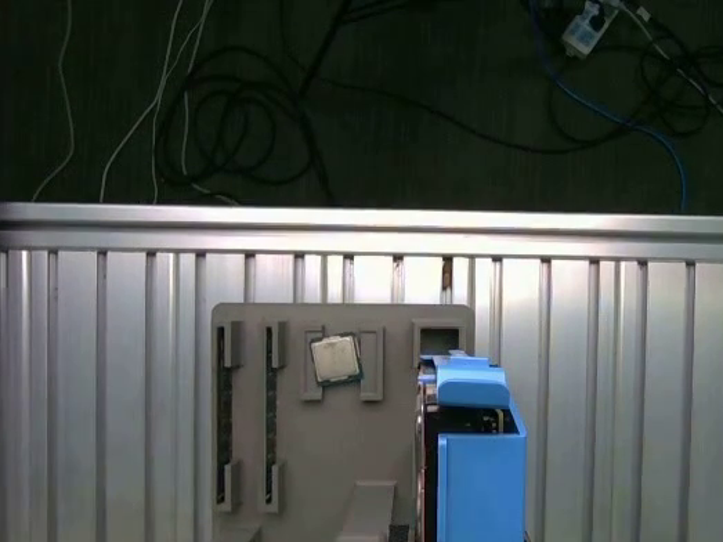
For the small square chip at (335, 353), the width is 0.035 metres.
